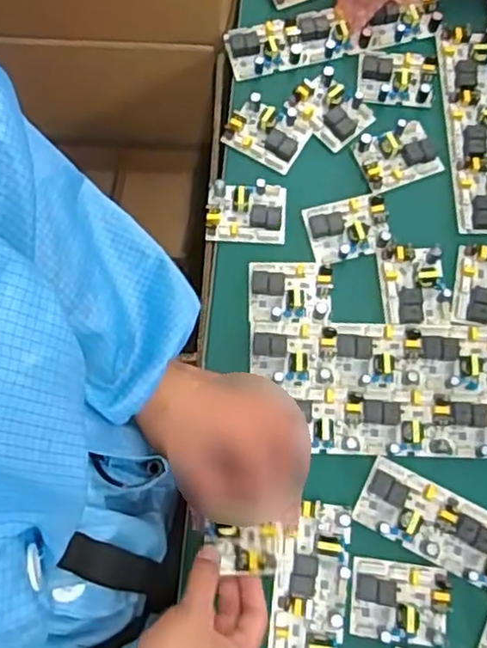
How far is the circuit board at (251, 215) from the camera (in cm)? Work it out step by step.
Opposite edges: (206, 211), (285, 211)
Actual size ≈ 8.2 cm
Size in pixels = 285 − 206 = 79 px
Focal length ≈ 670 px
Distance = focal length × actual size / size in pixels = 670 × 8.2 / 79 = 69.5 cm
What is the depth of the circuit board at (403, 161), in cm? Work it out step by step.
Opposite edges: (360, 170), (432, 143)
Actual size ≈ 8.2 cm
Size in pixels = √((432 − 360)² + (170 − 143)²) = 77 px
Distance = focal length × actual size / size in pixels = 670 × 8.2 / 77 = 71.4 cm
